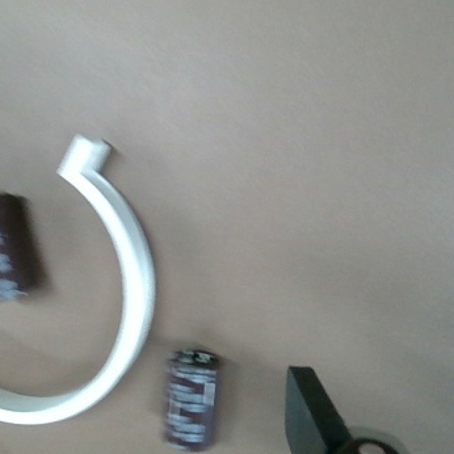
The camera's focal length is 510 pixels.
How far should the jaws open to grab the dark capacitor seen at column 192, row 399? (Unit: cm)
=> 2.7
Can you estimate how far the white curved strip seen at column 127, row 273 is from the dark capacitor seen at column 192, row 399? (Unit: cm)
=> 7.4
What's the end-to-end length of the dark capacitor seen at column 192, row 399? (Unit: cm)
=> 5.2
